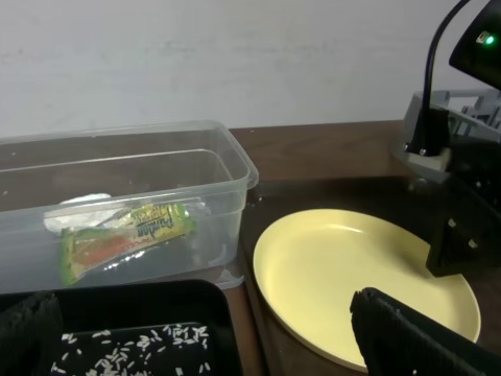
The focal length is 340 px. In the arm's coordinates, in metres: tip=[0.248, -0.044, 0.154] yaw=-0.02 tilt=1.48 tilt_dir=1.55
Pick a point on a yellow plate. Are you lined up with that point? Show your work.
Yellow plate: at (331, 252)
Going straight down, the gripper lands: below the image
Error right in the image ≈ 0.136 m
Error up in the image ≈ 0.199 m
Image right, in the arm's axes = (cos(yaw), sin(yaw)) = (cos(-0.02), sin(-0.02)) = (1.000, -0.020)
Image up, in the arm's axes = (-sin(yaw), cos(yaw)) = (0.020, 1.000)
Move = error right × image right + error up × image up = 0.136 × (1.000, -0.020) + 0.199 × (0.020, 1.000) = (0.140, 0.196) m
Goal = tip + move = (0.248, -0.044) + (0.140, 0.196) = (0.388, 0.152) m
Length of the move = √(0.140² + 0.196²) = 0.241 m
Lined up (within 0.02 m)? 0.241 ≥ 0.02, so no
